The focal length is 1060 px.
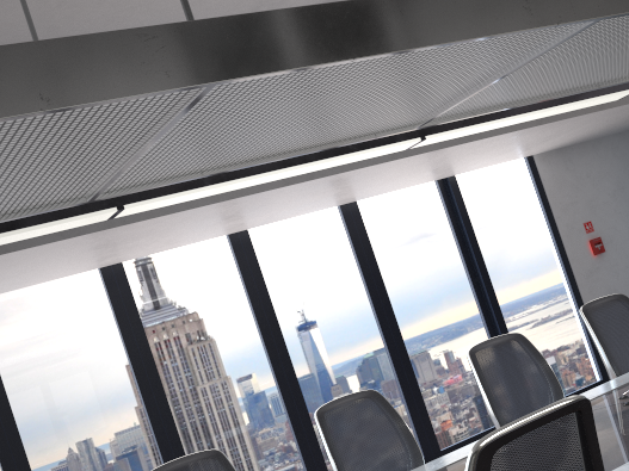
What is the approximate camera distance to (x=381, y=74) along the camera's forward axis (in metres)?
3.78

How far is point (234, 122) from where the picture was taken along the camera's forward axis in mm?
3799

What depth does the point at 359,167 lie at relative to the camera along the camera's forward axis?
25.0ft

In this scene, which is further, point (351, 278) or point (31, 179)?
point (351, 278)

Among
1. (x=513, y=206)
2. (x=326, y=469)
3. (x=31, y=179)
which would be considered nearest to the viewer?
(x=31, y=179)

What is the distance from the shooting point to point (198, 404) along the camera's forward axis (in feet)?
28.7

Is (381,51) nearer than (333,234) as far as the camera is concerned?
Yes

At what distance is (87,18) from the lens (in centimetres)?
539

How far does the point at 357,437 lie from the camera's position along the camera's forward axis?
17.3 ft

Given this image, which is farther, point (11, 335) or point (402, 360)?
point (402, 360)

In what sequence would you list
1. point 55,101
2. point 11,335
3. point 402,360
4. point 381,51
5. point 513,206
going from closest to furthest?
point 55,101
point 381,51
point 11,335
point 402,360
point 513,206

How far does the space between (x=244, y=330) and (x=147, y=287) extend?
0.90 m

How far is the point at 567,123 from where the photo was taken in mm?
8957

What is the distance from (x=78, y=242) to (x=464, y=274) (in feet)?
14.8

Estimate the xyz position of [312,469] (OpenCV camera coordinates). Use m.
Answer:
(-0.02, 2.00, 9.02)

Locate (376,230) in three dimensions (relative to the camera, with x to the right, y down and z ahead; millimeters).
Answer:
(582, -44, 9889)

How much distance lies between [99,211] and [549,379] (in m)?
2.64

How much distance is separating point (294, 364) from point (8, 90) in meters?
6.55

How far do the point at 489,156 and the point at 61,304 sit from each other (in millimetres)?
3926

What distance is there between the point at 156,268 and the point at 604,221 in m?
4.94

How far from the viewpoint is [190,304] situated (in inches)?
351

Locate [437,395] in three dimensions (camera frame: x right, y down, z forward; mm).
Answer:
(1143, 1491, 9766)

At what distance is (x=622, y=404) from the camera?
4.77 m
